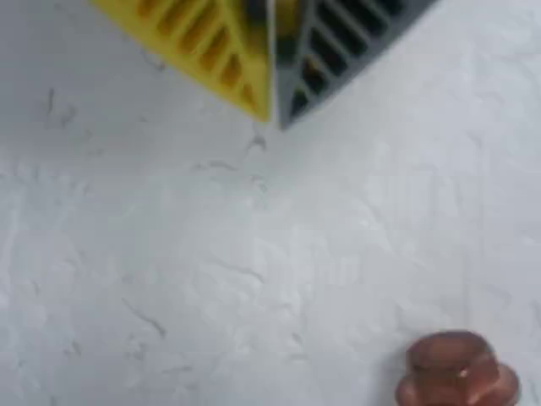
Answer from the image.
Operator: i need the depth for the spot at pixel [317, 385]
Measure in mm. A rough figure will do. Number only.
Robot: 146
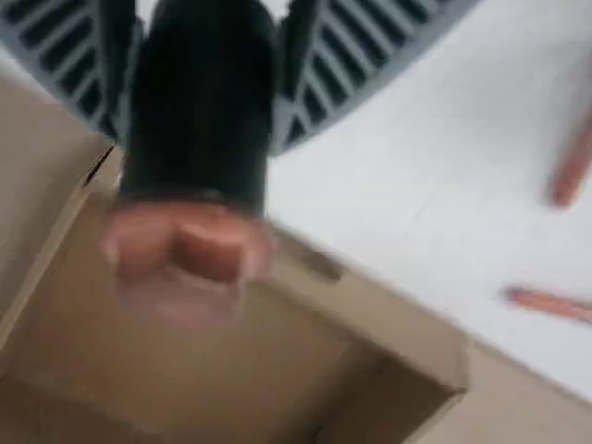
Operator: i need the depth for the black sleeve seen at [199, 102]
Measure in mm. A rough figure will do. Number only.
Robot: 105
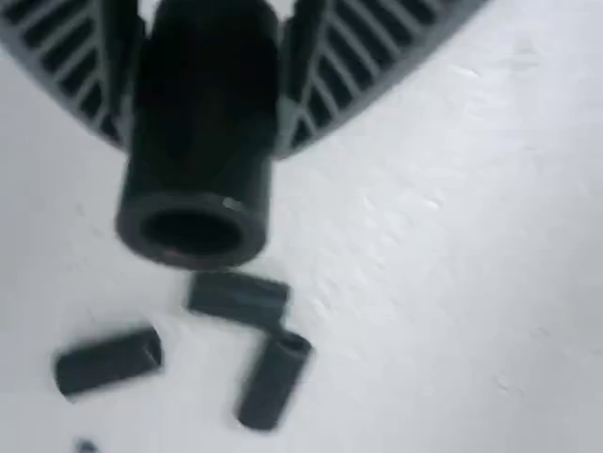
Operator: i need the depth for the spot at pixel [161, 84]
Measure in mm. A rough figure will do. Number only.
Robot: 58
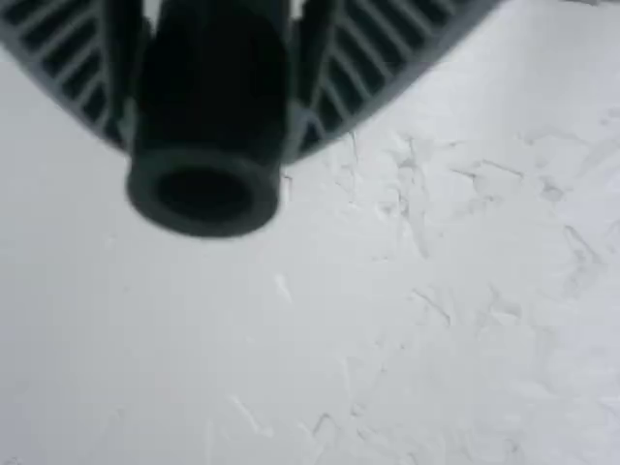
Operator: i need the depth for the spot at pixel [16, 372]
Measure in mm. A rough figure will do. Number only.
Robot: 260
